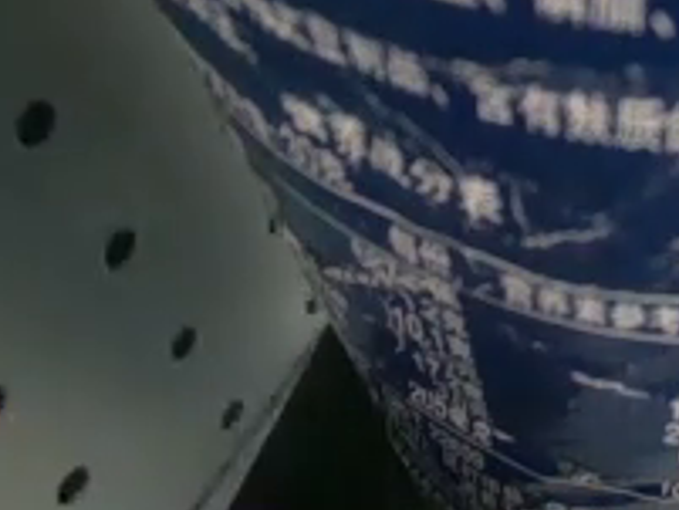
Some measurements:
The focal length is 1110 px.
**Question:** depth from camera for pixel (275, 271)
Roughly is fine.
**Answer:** Looks like 7 in.

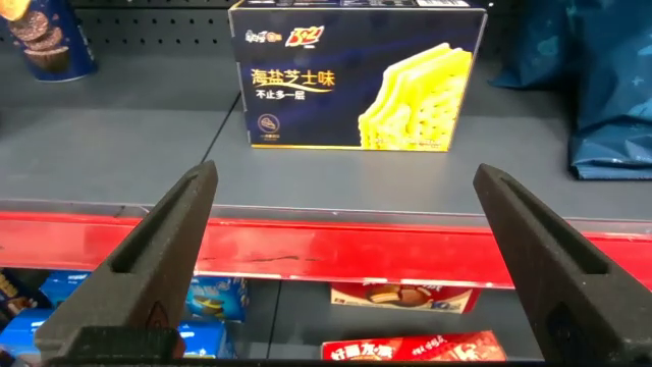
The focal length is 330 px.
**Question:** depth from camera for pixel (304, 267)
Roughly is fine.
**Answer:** Looks like 9 in.

